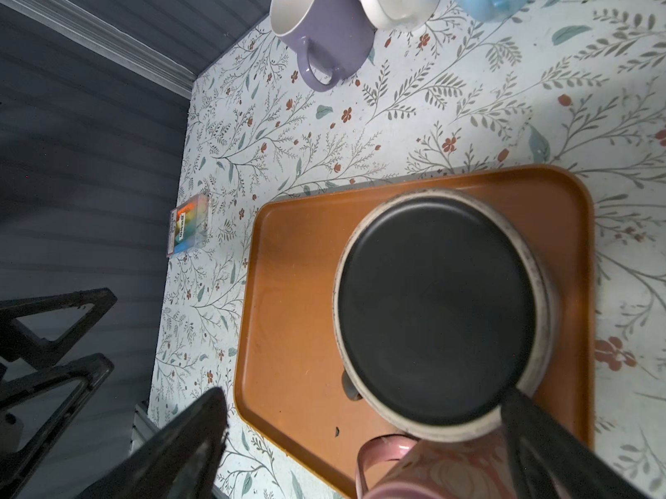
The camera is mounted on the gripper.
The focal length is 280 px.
- Would a line sliding down from the top of the photo reach the pink mug located at (433, 473) before the black mug located at (437, 311)?
a) no b) yes
- a)
- Turn the image a quarter turn anticlockwise: which of the black mug located at (437, 311) or the pink mug located at (433, 473) is then nearer the left-hand edge?
a) the black mug b) the pink mug
- a)
